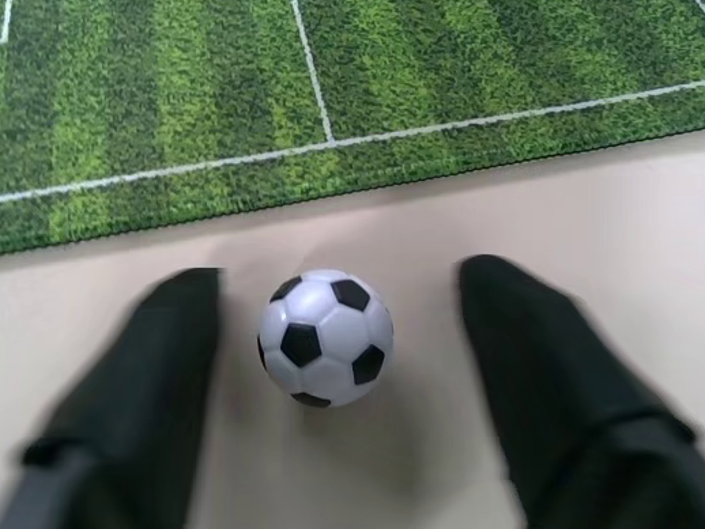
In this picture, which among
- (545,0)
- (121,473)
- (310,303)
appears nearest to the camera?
(121,473)

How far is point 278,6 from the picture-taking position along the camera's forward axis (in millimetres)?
133

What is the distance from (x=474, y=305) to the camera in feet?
0.300

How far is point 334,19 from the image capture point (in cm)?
13.4

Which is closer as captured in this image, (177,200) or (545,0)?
(177,200)

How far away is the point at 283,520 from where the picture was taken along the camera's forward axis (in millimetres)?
92

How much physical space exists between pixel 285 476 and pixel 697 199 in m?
0.104

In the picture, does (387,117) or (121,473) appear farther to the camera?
(387,117)

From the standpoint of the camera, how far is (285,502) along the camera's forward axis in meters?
0.093

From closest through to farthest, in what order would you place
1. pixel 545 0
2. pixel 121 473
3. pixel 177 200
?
pixel 121 473, pixel 177 200, pixel 545 0

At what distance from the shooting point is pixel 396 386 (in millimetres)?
101

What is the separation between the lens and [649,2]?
14.2 centimetres

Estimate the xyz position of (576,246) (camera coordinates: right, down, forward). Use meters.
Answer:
(0.047, -0.004, 0.115)

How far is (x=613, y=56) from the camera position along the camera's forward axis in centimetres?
13.4

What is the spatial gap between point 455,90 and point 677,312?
67mm

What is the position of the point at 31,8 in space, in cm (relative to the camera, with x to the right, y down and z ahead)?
(-8.2, -6.6, 12.9)

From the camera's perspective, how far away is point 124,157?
0.369 feet

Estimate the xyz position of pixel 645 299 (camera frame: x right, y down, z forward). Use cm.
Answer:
(5.9, 0.7, 11.1)

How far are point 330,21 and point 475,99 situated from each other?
0.136 feet

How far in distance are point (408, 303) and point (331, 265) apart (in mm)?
17

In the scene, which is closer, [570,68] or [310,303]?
[310,303]

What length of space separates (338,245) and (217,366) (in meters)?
0.034

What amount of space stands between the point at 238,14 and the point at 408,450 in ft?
0.358
